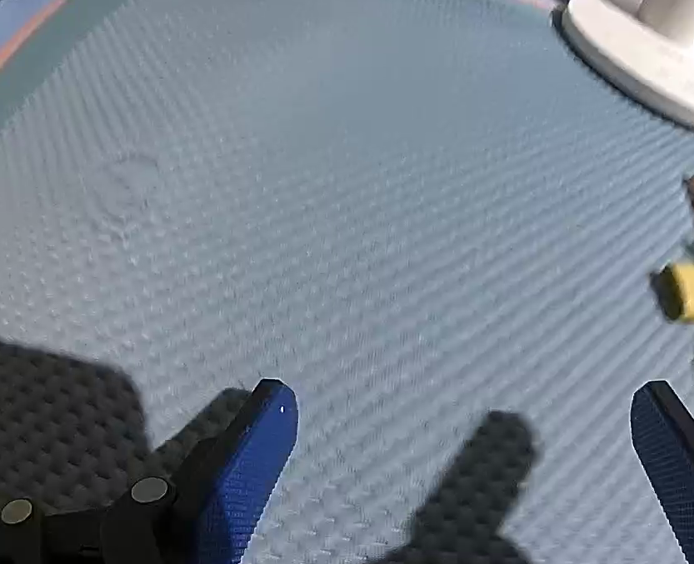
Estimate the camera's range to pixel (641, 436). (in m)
0.099 m
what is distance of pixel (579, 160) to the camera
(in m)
0.208 m
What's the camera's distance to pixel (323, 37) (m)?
0.235 m
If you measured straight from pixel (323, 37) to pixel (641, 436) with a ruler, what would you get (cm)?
22.3 cm
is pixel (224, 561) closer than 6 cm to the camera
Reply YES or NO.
NO
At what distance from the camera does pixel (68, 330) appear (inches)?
5.5 in
